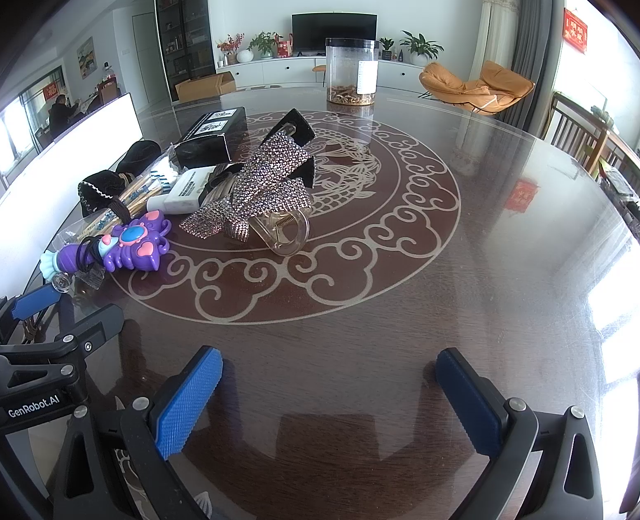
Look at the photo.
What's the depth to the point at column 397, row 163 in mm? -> roughly 230 mm
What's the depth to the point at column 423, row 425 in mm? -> roughly 91 mm
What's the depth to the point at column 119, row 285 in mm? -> roughly 145 mm
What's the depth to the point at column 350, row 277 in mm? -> roughly 145 mm
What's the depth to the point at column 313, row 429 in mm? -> roughly 94 mm
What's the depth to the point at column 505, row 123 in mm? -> roughly 404 mm
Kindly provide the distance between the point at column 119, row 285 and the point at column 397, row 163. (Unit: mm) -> roughly 264 mm
